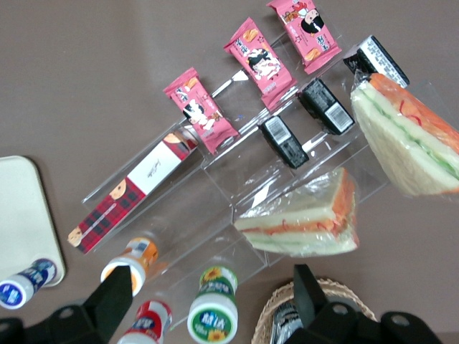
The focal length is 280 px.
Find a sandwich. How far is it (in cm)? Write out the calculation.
Pixel: (405, 140)
Edges: (381, 165), (427, 108)
Span in the image = sqrt((427 - 381)^2 + (165 - 108)^2) = 73 px
Real span ≈ 7.1 cm
Depth = focal length * real span / span in the image = 280 * 7.1 / 73 = 27.2 cm
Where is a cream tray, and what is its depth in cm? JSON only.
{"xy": [21, 208], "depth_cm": 53.3}
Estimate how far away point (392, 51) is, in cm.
44.8
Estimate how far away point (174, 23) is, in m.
0.459
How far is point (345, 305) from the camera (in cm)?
9.5
